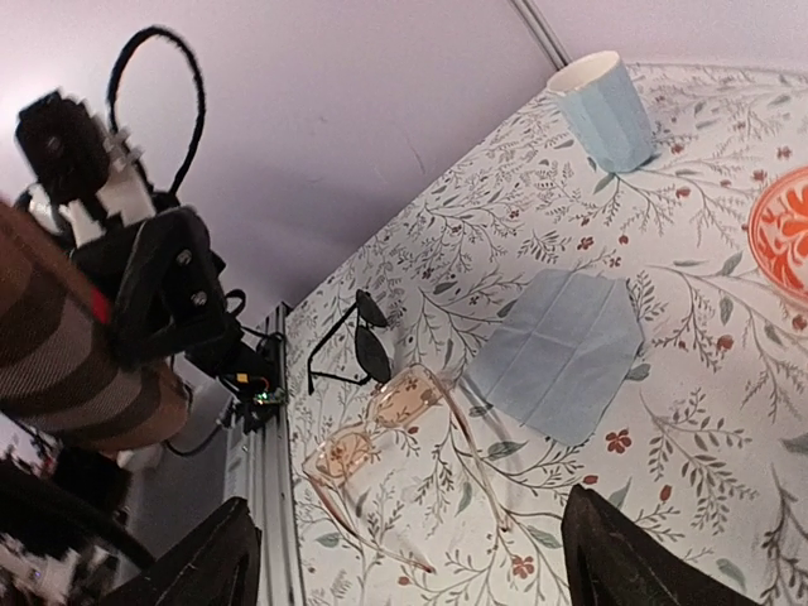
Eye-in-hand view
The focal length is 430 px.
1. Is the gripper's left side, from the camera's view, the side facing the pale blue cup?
no
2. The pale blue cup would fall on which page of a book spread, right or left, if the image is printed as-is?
right
